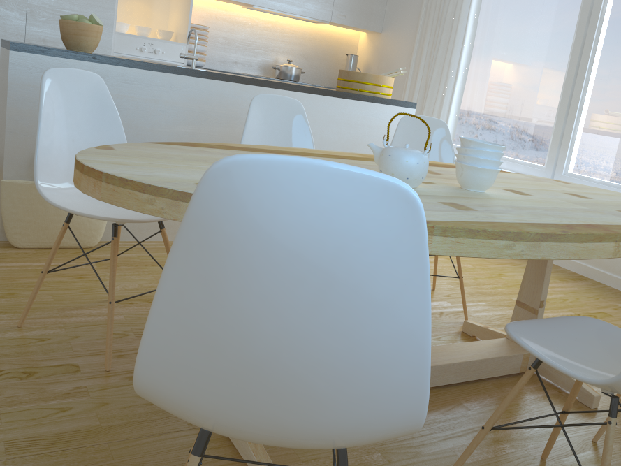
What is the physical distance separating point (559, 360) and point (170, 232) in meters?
2.48

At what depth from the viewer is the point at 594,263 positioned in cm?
405

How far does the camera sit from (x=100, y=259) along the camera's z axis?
118 inches

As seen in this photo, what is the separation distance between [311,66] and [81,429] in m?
5.09

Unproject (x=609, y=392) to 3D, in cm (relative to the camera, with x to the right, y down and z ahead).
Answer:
(64, 34, 133)

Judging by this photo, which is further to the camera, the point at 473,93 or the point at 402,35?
the point at 402,35

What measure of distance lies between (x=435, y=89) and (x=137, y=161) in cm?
411

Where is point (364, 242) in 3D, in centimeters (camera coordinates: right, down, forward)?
(6, 1, 74)

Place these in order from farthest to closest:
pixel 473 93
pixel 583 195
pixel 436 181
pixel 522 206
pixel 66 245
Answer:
pixel 473 93 → pixel 66 245 → pixel 583 195 → pixel 436 181 → pixel 522 206

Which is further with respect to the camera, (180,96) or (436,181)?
(180,96)

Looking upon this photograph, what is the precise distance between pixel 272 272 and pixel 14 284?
6.99 feet

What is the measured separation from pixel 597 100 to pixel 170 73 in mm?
2830

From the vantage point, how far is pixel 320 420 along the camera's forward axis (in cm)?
89

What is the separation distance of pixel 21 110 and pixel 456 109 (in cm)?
339

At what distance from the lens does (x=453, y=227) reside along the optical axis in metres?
1.34

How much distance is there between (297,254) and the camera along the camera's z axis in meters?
0.75

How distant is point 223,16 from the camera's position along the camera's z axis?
18.5 feet

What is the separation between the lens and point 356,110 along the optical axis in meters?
3.82

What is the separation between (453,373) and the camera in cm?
221

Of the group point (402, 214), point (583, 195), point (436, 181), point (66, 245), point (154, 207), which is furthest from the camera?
point (66, 245)

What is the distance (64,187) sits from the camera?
215 cm

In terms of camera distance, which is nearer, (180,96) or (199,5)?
(180,96)

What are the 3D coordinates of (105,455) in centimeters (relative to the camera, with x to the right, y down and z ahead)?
(-51, 56, 158)
